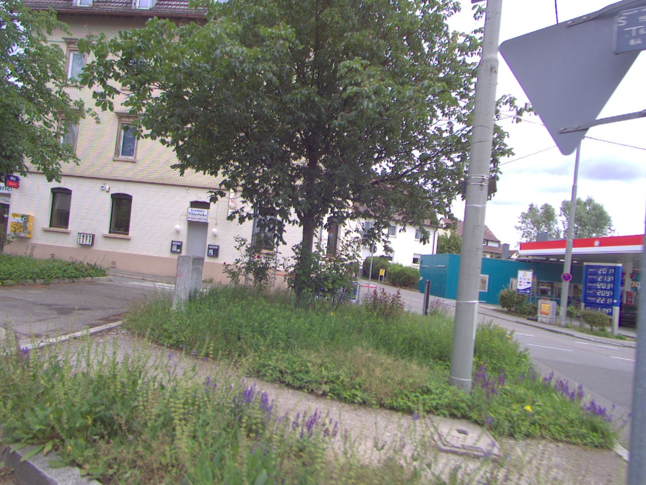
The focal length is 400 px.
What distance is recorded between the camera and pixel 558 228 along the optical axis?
44.7 m

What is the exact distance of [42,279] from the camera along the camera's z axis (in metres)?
9.65

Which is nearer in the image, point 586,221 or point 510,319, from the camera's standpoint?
point 510,319

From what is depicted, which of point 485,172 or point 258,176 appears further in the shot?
point 258,176

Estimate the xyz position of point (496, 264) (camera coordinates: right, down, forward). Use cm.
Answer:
(1452, 184, 3396)

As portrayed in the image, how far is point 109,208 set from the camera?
18.6 m

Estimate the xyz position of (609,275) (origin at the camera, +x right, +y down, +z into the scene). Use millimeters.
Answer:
(14004, 1553, 19949)

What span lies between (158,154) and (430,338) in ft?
53.5

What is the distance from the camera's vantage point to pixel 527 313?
2307 centimetres

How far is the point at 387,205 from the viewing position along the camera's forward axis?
8.17 meters

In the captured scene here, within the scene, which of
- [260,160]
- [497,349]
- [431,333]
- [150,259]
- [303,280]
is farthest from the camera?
[150,259]

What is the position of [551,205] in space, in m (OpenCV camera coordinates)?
(27.09, -4.25, 48.36)

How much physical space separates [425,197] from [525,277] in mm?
17485

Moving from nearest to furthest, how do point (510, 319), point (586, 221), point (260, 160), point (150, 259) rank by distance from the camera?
point (260, 160) → point (150, 259) → point (510, 319) → point (586, 221)

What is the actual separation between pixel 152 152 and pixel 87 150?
10.6 feet

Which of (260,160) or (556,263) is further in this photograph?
(556,263)

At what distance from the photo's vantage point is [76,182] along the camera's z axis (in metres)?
18.8

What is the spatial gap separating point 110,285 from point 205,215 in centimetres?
713

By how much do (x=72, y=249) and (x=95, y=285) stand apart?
9381 mm

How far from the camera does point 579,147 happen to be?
217 cm

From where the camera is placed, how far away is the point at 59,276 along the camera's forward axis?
10282 millimetres

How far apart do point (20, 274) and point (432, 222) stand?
31.5ft

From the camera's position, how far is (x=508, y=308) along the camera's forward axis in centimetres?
2402
